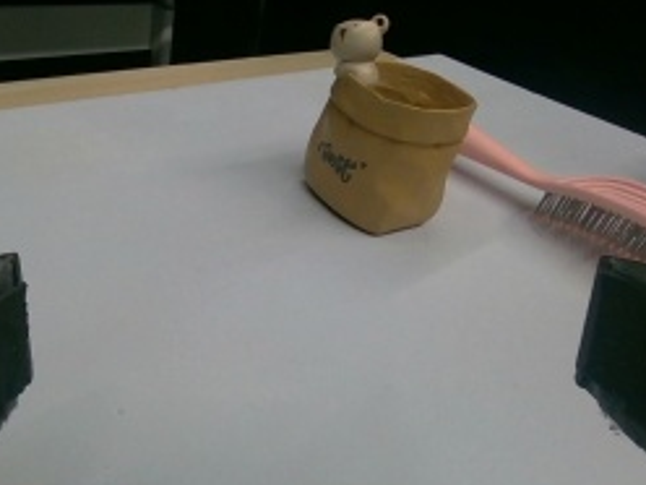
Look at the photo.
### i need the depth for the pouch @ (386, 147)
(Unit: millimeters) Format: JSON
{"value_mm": 297}

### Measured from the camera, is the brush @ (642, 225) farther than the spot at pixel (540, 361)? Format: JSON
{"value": true}

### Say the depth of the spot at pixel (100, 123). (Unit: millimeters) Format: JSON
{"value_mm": 363}

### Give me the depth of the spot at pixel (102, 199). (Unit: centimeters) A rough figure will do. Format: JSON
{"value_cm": 29}

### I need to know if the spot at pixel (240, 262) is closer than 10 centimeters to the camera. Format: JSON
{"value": false}

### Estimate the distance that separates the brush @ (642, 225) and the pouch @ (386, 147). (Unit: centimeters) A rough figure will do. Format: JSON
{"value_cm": 16}

